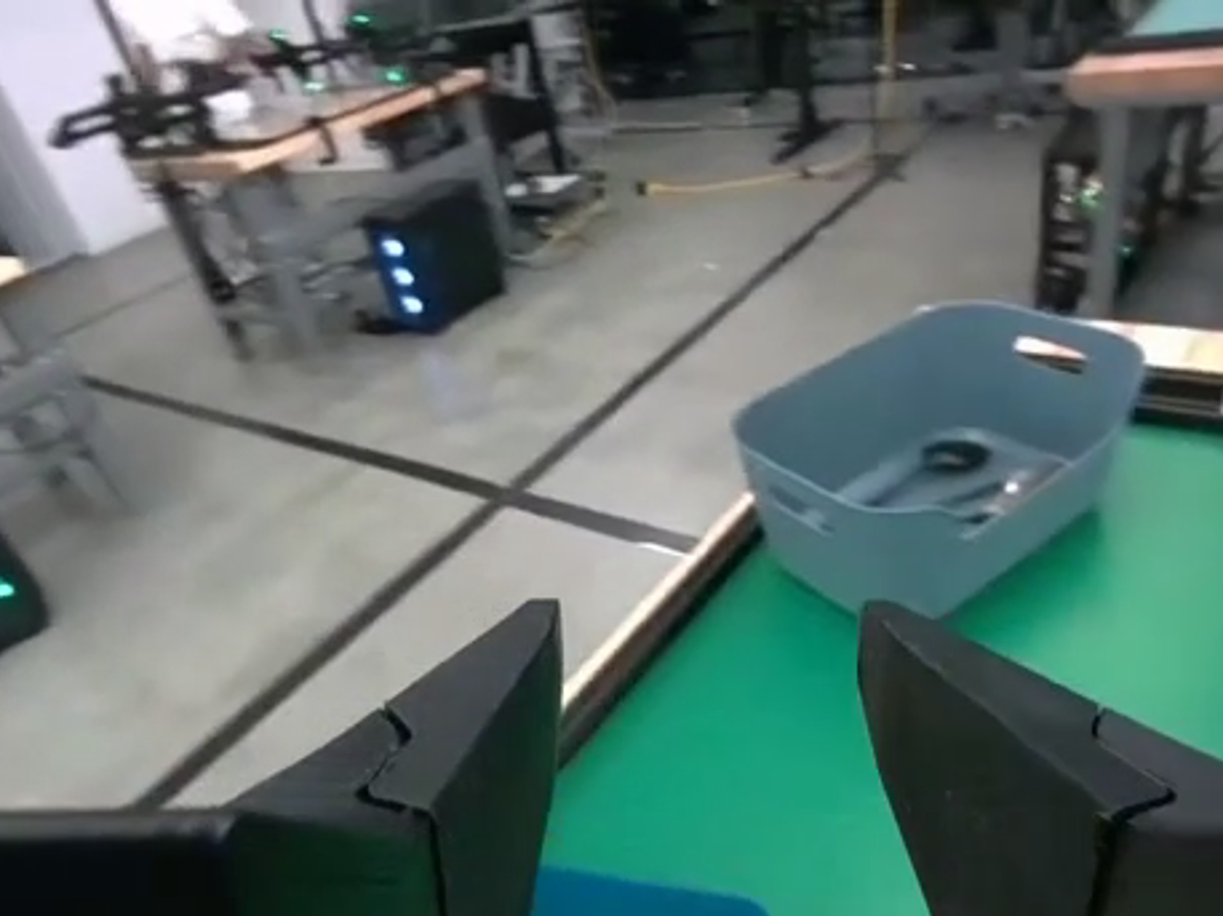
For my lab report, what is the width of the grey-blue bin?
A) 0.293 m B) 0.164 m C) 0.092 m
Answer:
A
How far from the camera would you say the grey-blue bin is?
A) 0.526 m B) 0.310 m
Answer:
A
